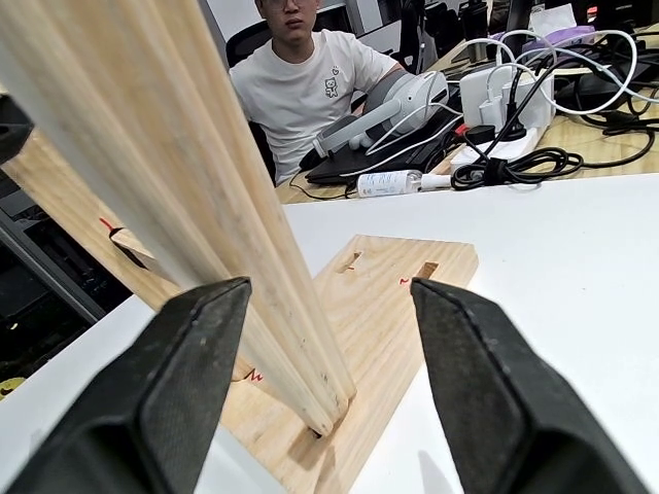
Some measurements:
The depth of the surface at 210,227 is nine centimetres.
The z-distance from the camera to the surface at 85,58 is seven centimetres.
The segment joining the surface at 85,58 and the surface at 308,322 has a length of eleven centimetres.
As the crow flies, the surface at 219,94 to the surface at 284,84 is one hundred sixteen centimetres.
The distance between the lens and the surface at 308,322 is fifteen centimetres.
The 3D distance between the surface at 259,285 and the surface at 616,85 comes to sixty-four centimetres.
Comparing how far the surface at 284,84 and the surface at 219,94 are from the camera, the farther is the surface at 284,84.
